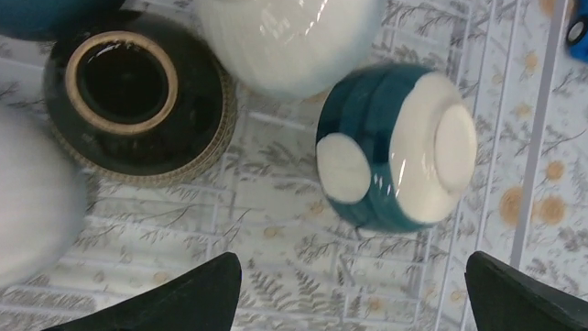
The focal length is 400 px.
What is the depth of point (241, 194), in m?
0.311
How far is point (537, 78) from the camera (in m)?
0.377
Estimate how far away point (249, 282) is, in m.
0.316
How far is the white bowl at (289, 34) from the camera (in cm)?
22.6
